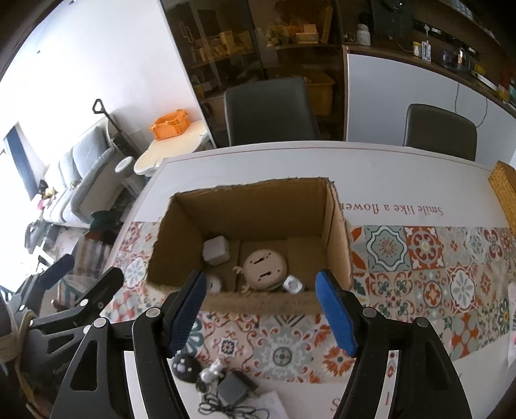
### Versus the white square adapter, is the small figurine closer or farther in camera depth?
Closer

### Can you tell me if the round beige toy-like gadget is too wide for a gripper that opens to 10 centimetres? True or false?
False

